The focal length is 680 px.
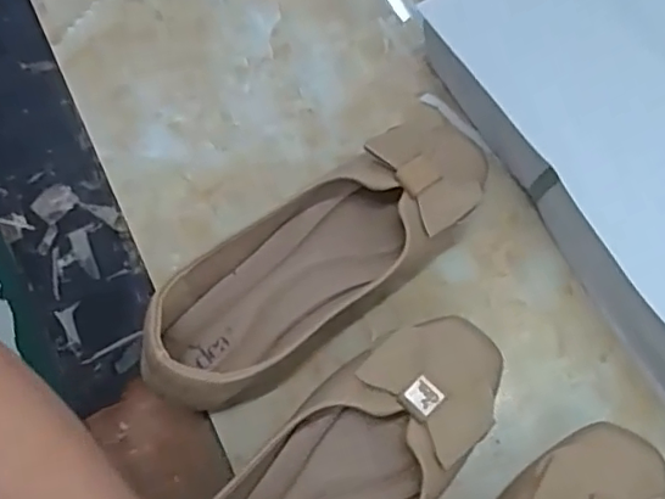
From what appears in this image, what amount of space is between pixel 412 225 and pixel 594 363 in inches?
5.55

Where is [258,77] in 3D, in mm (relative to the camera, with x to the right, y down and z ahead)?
(-56, -131, 516)

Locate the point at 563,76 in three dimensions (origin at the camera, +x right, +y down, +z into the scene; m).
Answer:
(0.152, -0.114, 0.448)

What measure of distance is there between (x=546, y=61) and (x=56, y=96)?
365 mm

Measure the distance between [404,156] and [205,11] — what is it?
0.766 feet

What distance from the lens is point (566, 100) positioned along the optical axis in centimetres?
44.2

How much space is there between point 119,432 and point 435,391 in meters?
0.200

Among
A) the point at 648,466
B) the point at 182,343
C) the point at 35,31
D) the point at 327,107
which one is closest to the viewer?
the point at 648,466

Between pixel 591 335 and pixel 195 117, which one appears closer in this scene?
pixel 591 335

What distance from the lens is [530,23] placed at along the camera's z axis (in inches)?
18.10

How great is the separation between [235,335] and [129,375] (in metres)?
0.084

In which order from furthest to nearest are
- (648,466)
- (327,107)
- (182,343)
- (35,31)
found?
(35,31) > (327,107) > (182,343) > (648,466)

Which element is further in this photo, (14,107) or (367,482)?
(14,107)

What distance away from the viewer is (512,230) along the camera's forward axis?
0.458 meters

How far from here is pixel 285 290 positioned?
1.429 ft

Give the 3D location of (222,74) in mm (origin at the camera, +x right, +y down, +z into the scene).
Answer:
(-84, -132, 517)

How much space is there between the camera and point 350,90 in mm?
501

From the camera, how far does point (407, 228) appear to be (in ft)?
1.371

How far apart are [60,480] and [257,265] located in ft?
0.582

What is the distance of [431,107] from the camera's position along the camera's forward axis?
19.61 inches

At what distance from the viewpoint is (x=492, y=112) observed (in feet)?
1.608

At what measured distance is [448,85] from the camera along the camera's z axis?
19.82 inches

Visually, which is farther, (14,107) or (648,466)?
(14,107)
